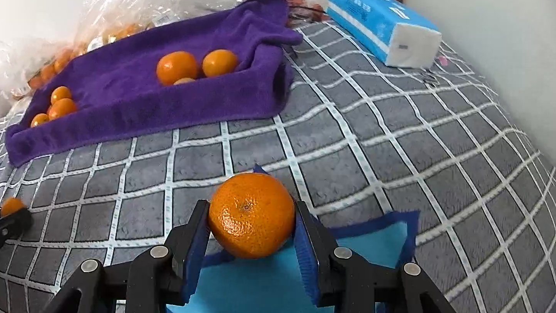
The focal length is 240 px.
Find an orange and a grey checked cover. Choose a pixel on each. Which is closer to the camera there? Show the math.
Orange: at (251, 207), depth ≈ 10.1 cm
Grey checked cover: at (365, 140), depth ≈ 15.3 cm
Depths: 10.1 < 15.3
Closer: orange
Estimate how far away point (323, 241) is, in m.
0.08
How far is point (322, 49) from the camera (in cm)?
25.6
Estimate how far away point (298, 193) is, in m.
0.14
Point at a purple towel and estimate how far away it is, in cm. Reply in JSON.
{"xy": [114, 68], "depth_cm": 31.5}
